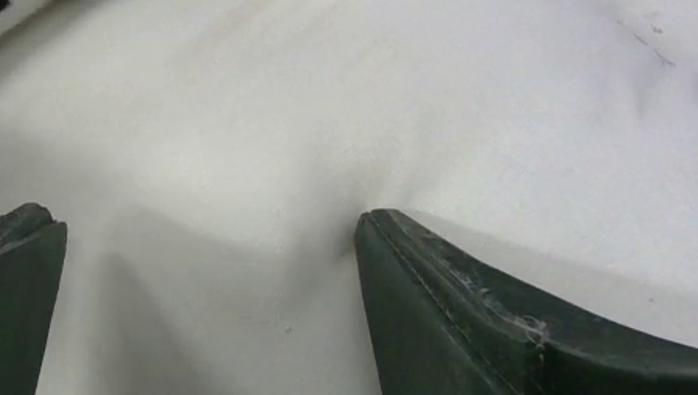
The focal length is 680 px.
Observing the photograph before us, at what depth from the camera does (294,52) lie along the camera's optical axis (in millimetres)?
172

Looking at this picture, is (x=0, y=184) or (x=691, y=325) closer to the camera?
(x=691, y=325)

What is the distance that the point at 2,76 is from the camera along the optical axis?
186 mm

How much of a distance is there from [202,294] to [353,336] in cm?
3.4

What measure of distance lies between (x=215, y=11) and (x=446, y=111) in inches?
2.70

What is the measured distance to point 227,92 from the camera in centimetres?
16.8

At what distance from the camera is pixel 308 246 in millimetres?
149

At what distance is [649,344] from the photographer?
83 millimetres

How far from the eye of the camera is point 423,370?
0.368 ft

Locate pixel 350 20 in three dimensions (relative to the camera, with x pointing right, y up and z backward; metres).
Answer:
(0.000, 0.046, -0.175)

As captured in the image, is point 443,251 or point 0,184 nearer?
point 443,251

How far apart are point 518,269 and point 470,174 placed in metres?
0.023

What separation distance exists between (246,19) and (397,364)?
0.324ft

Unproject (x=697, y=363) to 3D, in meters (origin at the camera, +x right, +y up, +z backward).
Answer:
(0.032, -0.015, -0.072)

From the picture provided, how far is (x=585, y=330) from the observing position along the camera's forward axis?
87mm

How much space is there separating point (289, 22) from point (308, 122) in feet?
0.106

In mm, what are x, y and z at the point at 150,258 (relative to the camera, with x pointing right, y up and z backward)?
(-46, -14, -154)

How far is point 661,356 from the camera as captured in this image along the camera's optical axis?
7.5 centimetres

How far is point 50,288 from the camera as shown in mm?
137

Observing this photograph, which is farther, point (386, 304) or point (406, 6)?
point (406, 6)

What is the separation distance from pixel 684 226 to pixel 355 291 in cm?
6.6
